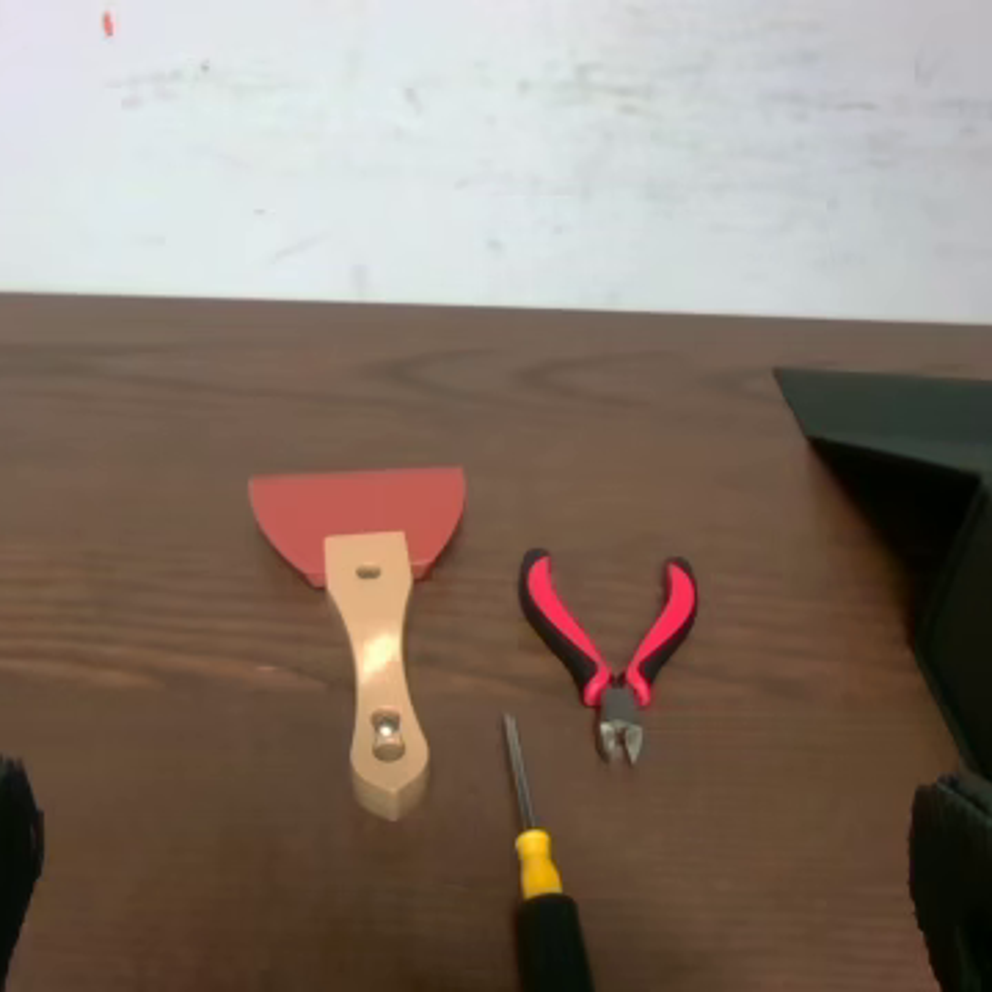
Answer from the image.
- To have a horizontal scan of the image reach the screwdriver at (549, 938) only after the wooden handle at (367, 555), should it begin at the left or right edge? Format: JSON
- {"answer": "left"}
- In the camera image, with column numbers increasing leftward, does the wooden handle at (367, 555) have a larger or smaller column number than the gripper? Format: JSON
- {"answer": "larger"}
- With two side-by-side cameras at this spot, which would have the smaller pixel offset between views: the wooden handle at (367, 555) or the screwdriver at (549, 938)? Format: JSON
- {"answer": "the wooden handle"}
